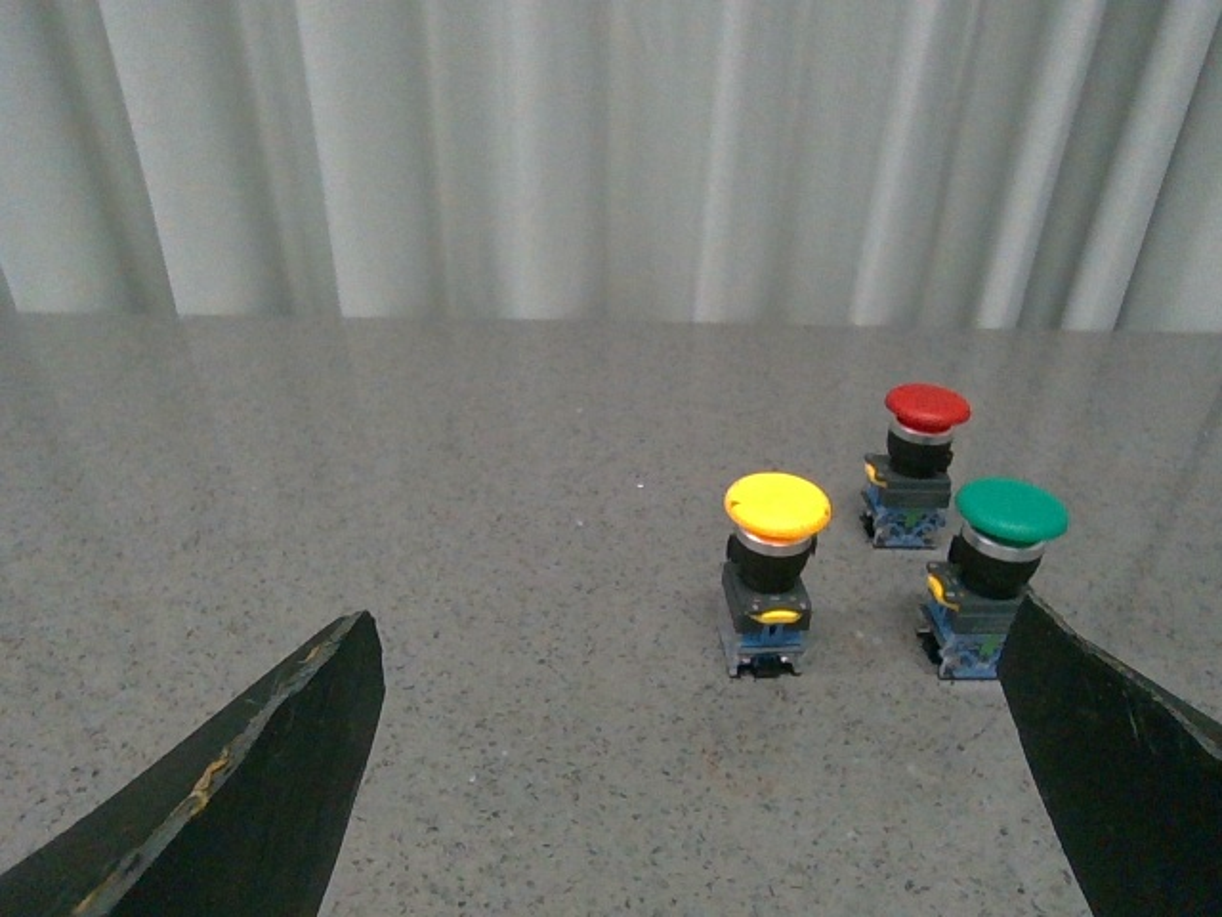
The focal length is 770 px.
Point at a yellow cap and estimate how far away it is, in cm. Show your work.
Pixel: (774, 505)
Endpoints: (726, 507), (829, 507)
Apparent size = 829 - 726 = 103 px
Actual size ≈ 3.8 cm
Depth = focal length * actual size / apparent size = 770 * 3.8 / 103 = 28.4 cm
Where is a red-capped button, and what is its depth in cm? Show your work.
Pixel: (927, 409)
Endpoints: (888, 407), (969, 407)
Apparent size = 969 - 888 = 81 px
Actual size ≈ 3.6 cm
Depth = focal length * actual size / apparent size = 770 * 3.6 / 81 = 34.2 cm
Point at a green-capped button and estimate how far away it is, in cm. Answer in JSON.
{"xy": [1007, 511], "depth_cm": 27.7}
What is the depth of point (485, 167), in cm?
64.6
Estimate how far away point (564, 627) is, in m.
0.330
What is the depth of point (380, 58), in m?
0.602
